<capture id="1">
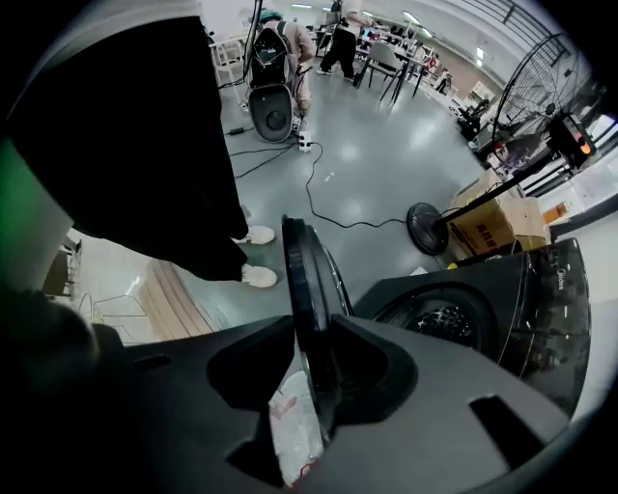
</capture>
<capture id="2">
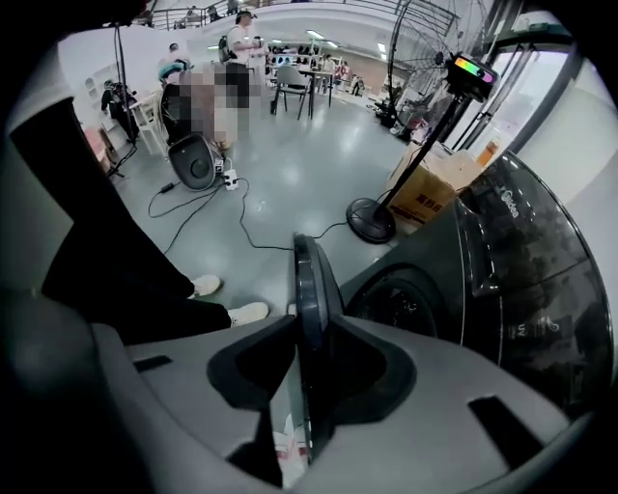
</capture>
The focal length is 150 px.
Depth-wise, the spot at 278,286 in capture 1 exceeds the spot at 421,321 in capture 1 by thirty-nine centimetres.
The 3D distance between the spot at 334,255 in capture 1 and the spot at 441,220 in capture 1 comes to seventy-nine centimetres.
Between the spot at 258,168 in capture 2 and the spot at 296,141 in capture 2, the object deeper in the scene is the spot at 296,141 in capture 2.
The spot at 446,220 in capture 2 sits nineteen centimetres from the camera.
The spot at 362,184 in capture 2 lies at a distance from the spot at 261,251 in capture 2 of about one hundred ten centimetres.
